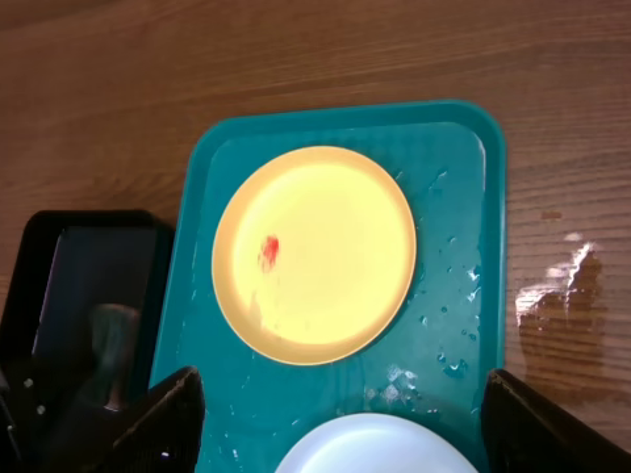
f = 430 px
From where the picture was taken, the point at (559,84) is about 33 centimeters away.
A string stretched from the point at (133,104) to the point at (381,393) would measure 43 centimeters.
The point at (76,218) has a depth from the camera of 48 centimeters.
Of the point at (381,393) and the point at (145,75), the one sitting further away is the point at (145,75).
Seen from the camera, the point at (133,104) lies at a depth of 52 centimeters.
